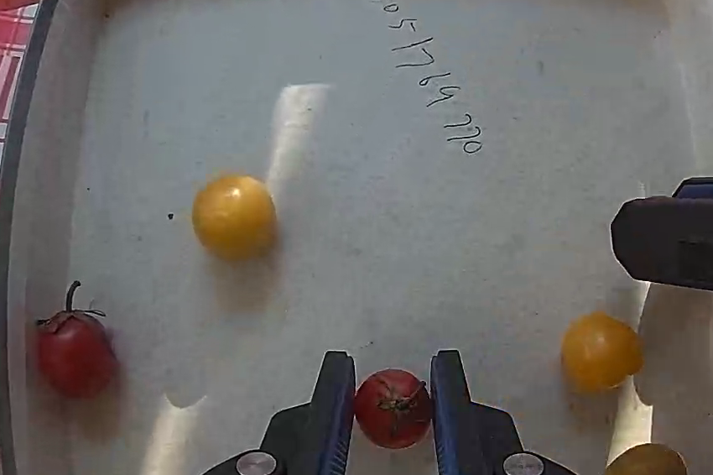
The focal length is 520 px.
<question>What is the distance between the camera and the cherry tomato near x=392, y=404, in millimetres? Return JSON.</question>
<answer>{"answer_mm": 115}</answer>
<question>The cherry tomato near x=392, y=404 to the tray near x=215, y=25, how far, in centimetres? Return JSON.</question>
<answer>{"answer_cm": 12.4}</answer>
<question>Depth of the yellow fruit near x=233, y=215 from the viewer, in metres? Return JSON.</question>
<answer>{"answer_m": 0.121}</answer>
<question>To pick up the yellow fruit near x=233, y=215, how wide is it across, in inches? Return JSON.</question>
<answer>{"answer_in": 0.8}</answer>
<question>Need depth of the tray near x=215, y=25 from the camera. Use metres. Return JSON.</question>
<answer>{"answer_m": 0.148}</answer>
